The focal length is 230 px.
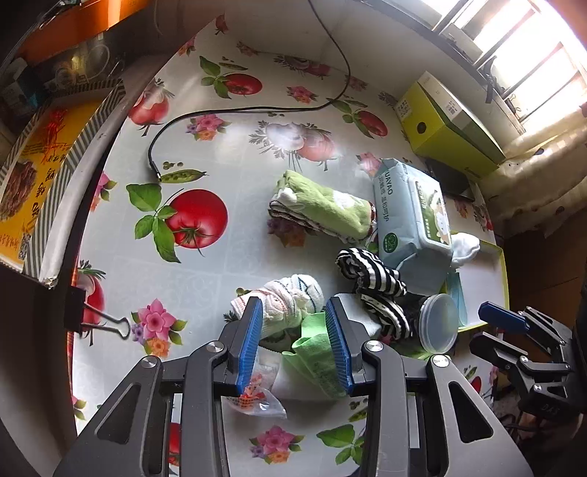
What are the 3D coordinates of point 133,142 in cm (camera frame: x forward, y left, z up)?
(20.7, 19.7, 12.9)

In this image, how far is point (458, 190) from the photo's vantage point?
1.243ft

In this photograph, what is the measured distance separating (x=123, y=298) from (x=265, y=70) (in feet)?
1.42

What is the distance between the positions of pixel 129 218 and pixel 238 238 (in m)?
0.13

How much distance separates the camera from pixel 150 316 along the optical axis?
0.18 meters

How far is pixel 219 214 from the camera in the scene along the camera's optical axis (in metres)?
0.23

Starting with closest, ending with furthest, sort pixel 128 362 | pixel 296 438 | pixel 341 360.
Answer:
1. pixel 341 360
2. pixel 128 362
3. pixel 296 438

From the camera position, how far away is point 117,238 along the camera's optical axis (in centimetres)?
18.9

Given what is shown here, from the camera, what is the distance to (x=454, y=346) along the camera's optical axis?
0.894 feet

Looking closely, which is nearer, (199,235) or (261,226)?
(199,235)

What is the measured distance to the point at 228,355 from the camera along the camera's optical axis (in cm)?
7.8

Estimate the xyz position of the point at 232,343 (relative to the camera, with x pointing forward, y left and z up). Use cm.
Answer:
(8.3, 2.4, -3.9)

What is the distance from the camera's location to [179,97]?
246 mm

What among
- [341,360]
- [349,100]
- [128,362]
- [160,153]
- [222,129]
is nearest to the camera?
[341,360]

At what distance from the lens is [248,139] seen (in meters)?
0.27

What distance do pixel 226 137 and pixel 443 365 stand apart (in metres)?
0.31

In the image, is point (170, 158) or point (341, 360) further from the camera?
point (170, 158)

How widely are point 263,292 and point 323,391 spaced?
0.374 feet

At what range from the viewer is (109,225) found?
0.617 ft

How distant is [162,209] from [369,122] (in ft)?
1.24

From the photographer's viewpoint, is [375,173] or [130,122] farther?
[375,173]

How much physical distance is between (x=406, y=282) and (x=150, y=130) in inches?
14.68

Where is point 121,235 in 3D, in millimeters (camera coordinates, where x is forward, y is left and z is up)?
(191, 183, 12)
